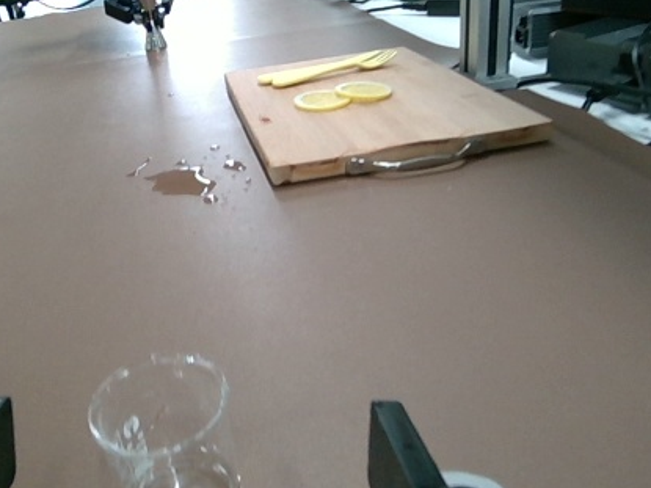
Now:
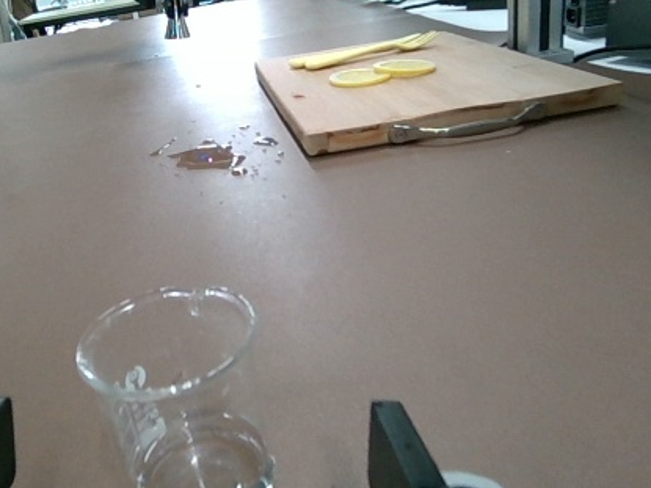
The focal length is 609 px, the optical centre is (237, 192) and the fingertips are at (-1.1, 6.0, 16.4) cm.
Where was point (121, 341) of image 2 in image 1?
[120, 399]
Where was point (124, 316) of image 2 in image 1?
[122, 381]
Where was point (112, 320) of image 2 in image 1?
[112, 387]
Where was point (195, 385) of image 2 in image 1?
[180, 432]
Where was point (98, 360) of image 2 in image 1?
[103, 418]
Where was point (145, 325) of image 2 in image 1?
[138, 386]
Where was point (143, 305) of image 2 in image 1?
[136, 371]
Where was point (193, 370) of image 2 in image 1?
[177, 419]
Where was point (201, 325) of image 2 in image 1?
[183, 384]
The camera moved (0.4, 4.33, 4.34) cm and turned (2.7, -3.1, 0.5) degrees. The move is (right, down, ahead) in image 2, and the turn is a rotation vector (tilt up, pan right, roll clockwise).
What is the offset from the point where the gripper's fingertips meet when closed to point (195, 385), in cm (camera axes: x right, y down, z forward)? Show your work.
In image 1: (180, 432)
Lens distortion: small
With the camera's turn undone = (180, 432) rotated by (-2.7, 3.1, -0.5) degrees = (215, 465)
Parallax in y = 465 - 385 = 80 px
Pixels from centre = 465 - 192 = 273 px
Depth = (focal length * move down - pixels from centre * move ahead) / parallax = (609 * 4.33 - 273 * 4.34) / 80 = (2636.97 - 1184.82) / 80 = 1452.15 / 80 = 18.2 cm
Right of the camera = (x - centre x) * depth / focal length = (195 - 237) * 18.2 / 609 = -1.3 cm
Down from the camera = (y - centre y) * depth / focal length = (385 - 192) * 18.2 / 609 = 5.8 cm
Offset = (right, down, depth) - fingertips = (-1.3, 5.8, 18.2) - (-1.1, 6.0, 16.4) = (-0.2, -0.2, 1.8) cm
If I closed now, would that point be between the fingertips? no
